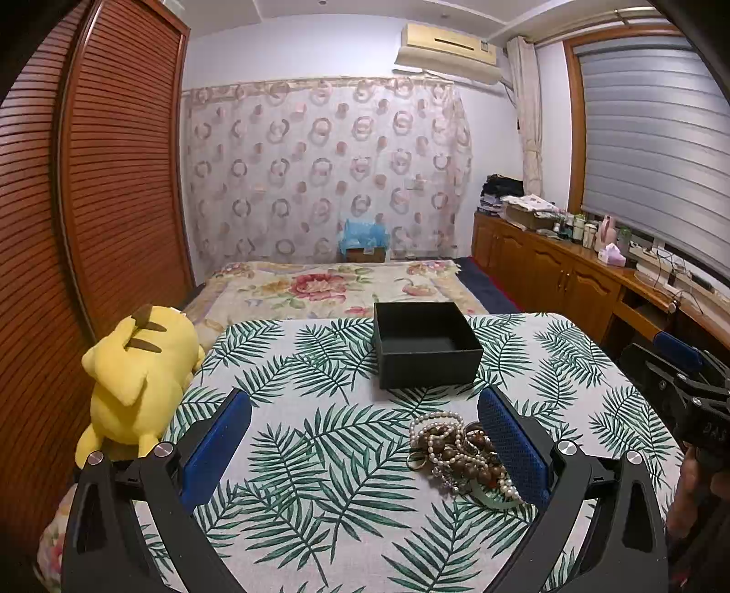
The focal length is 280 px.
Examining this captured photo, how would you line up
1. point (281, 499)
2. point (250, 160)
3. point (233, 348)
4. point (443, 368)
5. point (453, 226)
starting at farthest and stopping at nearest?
point (453, 226) > point (250, 160) > point (233, 348) > point (443, 368) > point (281, 499)

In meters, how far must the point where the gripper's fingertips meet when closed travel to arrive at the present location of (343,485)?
0.16

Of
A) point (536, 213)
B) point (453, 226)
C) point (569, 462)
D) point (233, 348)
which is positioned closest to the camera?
point (569, 462)

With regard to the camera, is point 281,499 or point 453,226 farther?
point 453,226

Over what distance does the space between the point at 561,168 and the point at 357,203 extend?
1.68 meters

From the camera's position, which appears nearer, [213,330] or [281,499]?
[281,499]

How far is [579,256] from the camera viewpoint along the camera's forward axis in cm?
118.3

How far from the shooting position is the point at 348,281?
1366mm

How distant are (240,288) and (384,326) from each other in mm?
994

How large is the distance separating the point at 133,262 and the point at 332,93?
183.0cm

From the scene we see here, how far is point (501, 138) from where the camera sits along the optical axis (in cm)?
193.2

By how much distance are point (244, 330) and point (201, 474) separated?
1.400 feet

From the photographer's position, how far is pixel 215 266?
2128 mm

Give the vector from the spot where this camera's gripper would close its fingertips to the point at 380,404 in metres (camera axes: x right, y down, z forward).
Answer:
(0.020, 0.077, 0.190)

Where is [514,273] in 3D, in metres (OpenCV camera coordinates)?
(1.075, -0.265, 1.798)

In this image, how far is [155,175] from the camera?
2.686 feet

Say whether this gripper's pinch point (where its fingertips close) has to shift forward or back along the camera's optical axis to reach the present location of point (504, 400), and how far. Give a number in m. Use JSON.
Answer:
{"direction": "back", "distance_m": 0.036}

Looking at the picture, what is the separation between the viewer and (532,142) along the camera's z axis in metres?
1.65

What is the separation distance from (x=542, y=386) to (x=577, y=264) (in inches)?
51.94

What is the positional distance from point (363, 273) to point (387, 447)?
1.23 metres

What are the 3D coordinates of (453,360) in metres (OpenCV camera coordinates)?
(0.107, 0.060, 0.323)

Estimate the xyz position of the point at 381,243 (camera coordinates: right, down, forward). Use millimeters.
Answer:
(134, -521, 2137)

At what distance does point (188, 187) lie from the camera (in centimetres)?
177.7

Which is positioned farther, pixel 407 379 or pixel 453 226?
pixel 453 226

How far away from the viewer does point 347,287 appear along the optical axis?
131.2 centimetres

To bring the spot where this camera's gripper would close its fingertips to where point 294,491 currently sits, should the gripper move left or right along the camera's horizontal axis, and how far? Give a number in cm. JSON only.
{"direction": "left", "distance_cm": 6.5}

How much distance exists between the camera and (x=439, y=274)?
146.7cm
